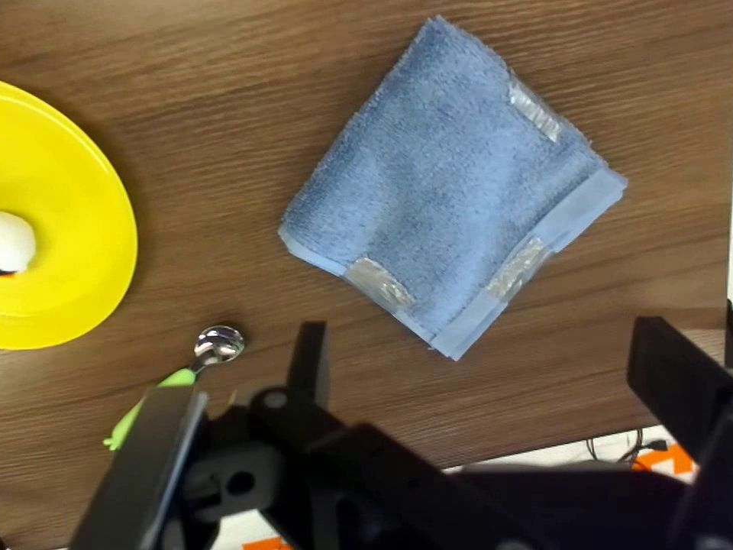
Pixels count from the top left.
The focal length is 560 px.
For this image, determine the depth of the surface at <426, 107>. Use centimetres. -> 33.0 cm
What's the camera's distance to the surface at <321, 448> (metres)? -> 0.092 m
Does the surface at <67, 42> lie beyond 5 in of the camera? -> yes
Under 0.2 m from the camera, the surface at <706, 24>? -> no
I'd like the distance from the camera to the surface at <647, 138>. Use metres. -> 0.368 m
